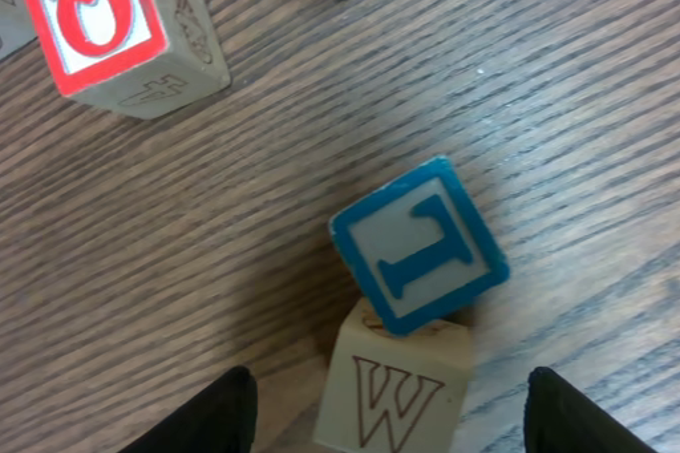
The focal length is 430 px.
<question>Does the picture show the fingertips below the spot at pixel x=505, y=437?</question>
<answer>No</answer>
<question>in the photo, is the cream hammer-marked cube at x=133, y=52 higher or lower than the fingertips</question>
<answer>Higher</answer>
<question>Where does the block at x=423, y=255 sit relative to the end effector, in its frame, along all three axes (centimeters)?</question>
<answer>Right: 0.9 centimetres, then up: 3.0 centimetres, then forward: 0.8 centimetres</answer>
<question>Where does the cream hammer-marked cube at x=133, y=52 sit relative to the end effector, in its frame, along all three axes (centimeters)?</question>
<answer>Left: 5.5 centimetres, then up: 6.8 centimetres, then forward: 3.3 centimetres</answer>
